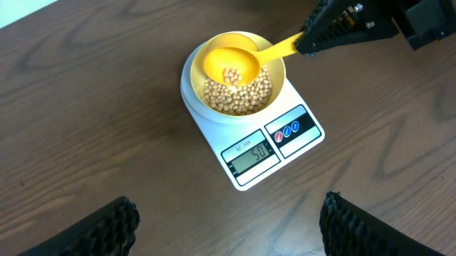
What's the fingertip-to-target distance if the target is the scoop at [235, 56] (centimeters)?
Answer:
19.6 centimeters.
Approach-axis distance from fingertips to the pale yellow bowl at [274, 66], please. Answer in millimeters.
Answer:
242 millimeters.
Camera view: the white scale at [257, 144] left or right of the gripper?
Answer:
Right.
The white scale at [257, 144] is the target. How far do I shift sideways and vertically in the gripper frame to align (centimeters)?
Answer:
Right 4.0 centimeters and down 9.2 centimeters.
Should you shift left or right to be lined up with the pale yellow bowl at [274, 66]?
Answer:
Right.
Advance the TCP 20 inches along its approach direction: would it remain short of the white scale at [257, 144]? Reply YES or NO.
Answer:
NO.
